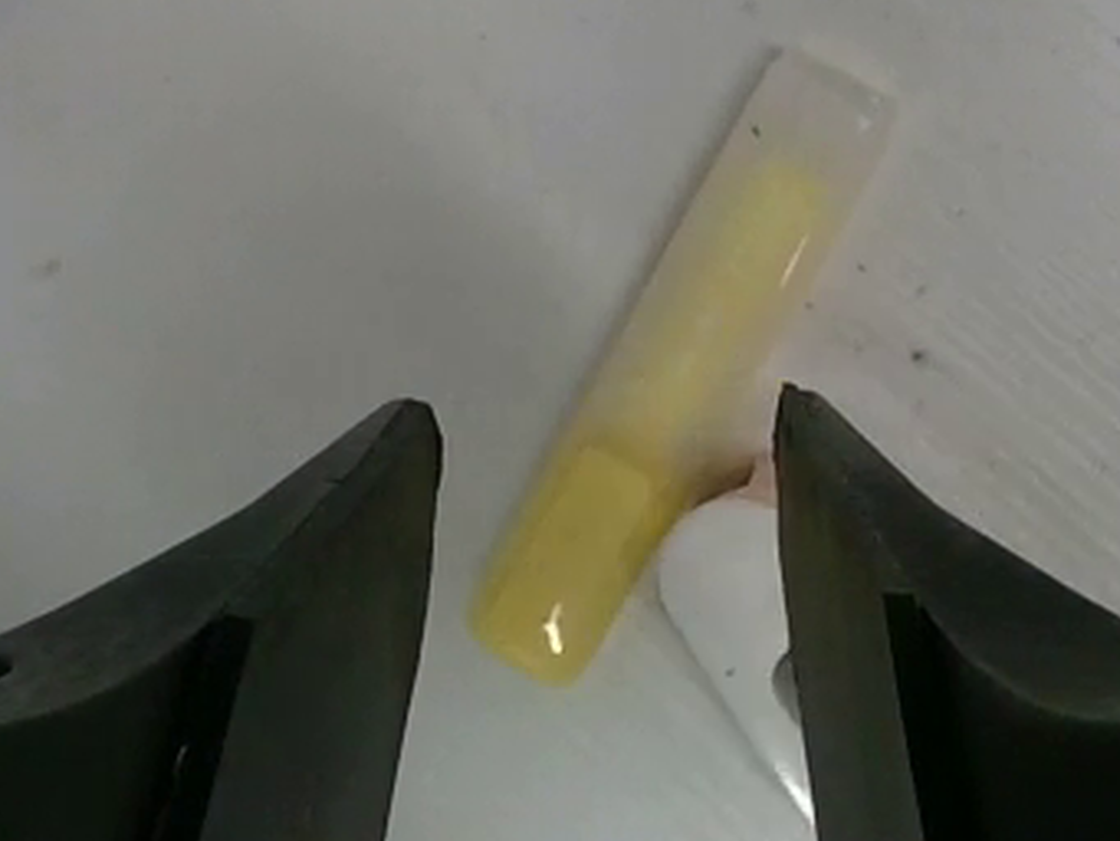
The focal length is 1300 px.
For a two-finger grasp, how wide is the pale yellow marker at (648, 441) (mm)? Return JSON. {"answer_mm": 24}
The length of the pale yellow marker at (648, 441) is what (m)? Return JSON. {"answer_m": 0.116}
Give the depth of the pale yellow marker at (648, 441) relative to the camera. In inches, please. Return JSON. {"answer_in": 8.5}
